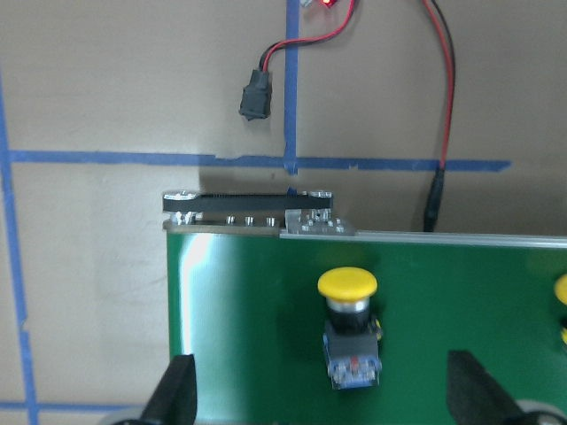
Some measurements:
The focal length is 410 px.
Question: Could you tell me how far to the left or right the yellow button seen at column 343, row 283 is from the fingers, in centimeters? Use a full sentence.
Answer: For the fingers to line up with the yellow button seen at column 343, row 283, the hand should shift 2.5 centimetres to the right.

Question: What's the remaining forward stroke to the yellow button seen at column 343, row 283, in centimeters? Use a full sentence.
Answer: The along-axis distance from the fingertips to the yellow button seen at column 343, row 283 works out to 11.8 centimetres.

